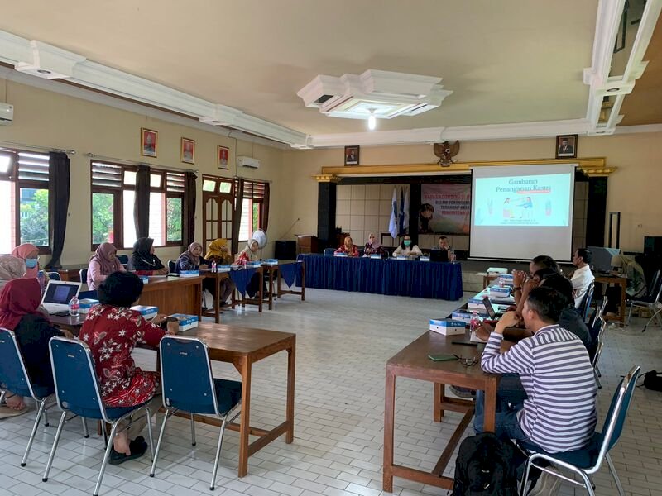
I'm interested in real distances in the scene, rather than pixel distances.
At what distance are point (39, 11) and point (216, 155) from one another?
18.7 feet

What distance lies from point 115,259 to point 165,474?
3.53 m

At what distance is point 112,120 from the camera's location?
7961 mm

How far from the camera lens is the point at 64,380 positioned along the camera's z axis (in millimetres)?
2516

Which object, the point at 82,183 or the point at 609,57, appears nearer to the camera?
the point at 609,57

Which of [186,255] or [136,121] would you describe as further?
[136,121]

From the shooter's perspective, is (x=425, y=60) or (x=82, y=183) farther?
(x=82, y=183)

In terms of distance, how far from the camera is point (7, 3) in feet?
14.3

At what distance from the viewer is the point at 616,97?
679 centimetres

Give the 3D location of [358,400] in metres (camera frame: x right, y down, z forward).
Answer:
(0.22, 1.20, 3.90)

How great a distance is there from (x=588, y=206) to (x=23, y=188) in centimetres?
971

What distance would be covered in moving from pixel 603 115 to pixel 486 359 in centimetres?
729

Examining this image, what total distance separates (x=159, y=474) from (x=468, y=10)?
4251mm

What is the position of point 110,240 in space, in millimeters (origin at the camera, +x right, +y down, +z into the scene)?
(-3606, -115, 8086)

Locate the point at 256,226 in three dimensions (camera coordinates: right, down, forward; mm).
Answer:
(-1784, -503, 11781)

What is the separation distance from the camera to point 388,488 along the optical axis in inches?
100

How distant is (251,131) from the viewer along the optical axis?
945cm

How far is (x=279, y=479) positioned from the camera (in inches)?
105

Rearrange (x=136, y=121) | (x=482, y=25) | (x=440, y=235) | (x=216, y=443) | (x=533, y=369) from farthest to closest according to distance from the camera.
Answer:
(x=440, y=235) → (x=136, y=121) → (x=482, y=25) → (x=216, y=443) → (x=533, y=369)

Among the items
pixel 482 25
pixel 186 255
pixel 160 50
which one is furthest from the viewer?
pixel 186 255

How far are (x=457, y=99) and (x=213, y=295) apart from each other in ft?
15.4

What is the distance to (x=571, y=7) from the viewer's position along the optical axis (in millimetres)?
4215

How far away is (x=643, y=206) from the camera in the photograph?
9328 mm
